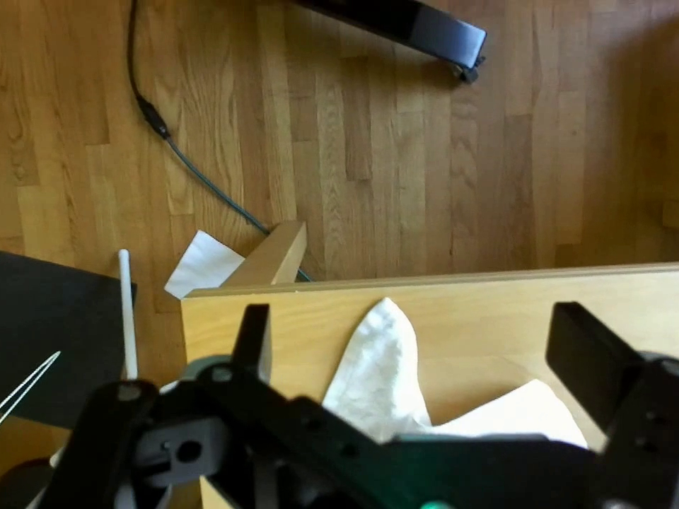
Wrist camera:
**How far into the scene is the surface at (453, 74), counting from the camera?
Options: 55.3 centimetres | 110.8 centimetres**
110.8 centimetres

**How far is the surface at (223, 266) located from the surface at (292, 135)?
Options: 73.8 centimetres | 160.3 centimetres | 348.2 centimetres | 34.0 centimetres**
34.0 centimetres

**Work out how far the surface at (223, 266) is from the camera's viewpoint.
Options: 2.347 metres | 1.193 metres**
1.193 metres

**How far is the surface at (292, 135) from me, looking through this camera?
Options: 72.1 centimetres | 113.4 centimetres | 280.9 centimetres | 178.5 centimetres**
113.4 centimetres

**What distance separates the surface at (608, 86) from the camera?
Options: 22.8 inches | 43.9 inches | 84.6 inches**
43.9 inches

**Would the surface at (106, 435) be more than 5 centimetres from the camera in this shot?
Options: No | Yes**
Yes

